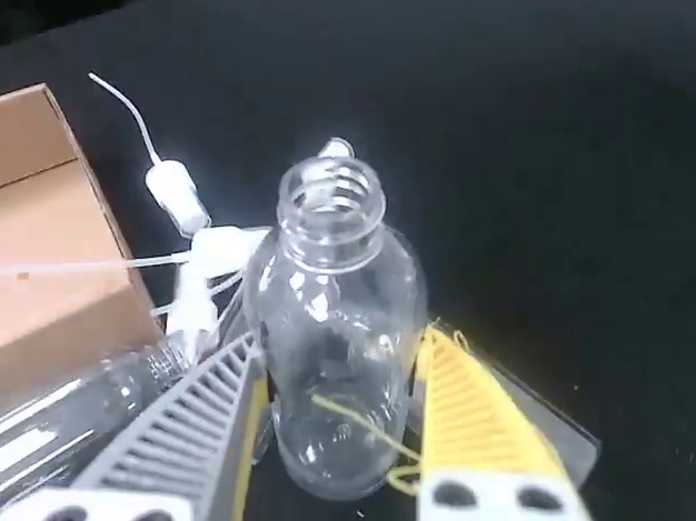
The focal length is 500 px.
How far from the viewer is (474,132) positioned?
0.381 metres

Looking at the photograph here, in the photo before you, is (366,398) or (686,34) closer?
(366,398)

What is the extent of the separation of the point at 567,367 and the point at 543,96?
23.9cm

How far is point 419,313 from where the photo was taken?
0.114m

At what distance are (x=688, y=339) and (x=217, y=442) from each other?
0.242 m

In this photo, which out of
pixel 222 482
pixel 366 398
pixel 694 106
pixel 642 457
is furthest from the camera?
pixel 694 106

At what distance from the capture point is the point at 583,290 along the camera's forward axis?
0.272 m

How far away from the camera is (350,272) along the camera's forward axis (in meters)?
0.101

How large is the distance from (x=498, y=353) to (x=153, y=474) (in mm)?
205

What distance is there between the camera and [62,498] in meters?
0.072

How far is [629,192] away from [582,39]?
19.9 centimetres

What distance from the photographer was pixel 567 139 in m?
0.355

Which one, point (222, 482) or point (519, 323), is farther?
point (519, 323)

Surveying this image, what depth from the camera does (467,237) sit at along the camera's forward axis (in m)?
0.313

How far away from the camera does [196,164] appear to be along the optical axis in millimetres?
421

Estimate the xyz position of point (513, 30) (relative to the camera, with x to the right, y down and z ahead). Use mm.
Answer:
(154, -215, 470)

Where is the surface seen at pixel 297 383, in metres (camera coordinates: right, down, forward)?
(-0.012, 0.029, 0.119)

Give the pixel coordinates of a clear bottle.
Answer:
(332, 324)
